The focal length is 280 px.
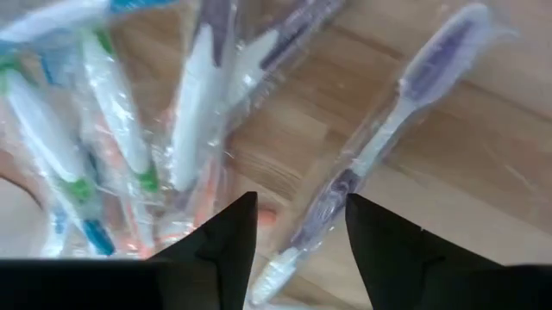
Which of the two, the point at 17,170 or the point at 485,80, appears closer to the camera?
the point at 485,80

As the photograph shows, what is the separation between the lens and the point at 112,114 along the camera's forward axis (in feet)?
0.387

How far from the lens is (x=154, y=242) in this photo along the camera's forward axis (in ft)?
0.536

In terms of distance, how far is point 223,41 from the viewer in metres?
0.092

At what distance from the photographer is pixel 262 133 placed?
0.410 feet

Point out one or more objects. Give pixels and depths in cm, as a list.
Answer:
- purple-and-white toothbrush (381, 138): 10.7 cm

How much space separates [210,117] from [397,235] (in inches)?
2.77

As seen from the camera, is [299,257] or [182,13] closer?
[182,13]

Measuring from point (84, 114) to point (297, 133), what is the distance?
4.28 inches

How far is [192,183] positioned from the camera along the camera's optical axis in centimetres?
11.0

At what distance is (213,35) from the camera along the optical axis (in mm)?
90

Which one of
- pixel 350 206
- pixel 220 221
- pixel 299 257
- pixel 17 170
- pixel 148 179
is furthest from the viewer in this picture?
pixel 17 170

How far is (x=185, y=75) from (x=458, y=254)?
9.2cm

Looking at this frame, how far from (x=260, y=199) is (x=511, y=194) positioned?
101 millimetres

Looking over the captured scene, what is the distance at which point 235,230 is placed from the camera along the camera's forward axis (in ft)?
0.237

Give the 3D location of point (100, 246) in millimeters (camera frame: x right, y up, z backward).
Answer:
(-89, -46, -141)

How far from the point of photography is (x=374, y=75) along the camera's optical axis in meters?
0.099

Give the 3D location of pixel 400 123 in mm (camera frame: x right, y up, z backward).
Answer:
(46, 12, -102)
